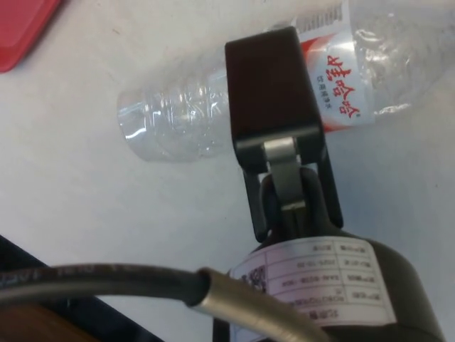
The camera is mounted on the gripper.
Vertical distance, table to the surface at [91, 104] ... 0.000 metres.
